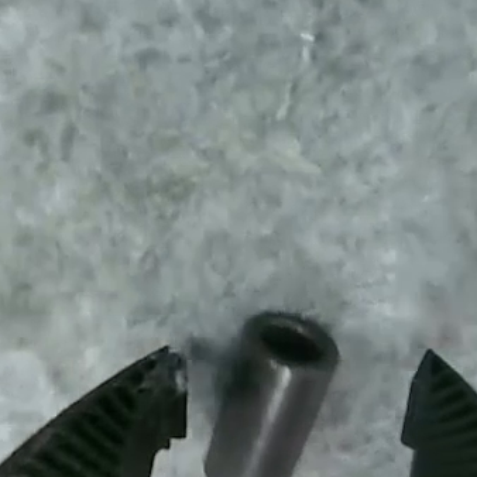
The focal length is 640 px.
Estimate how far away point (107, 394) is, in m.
0.111
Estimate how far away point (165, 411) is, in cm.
11.6
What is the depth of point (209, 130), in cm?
10.1
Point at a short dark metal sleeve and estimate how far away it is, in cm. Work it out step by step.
Location: (268, 408)
Endpoints: (221, 390), (312, 426)
Span in the image = sqrt((312 - 221)^2 + (426 - 390)^2) = 98 px
Actual span: about 1.8 cm
Depth = focal length * actual span / span in the image = 640 * 1.8 / 98 = 11.8 cm
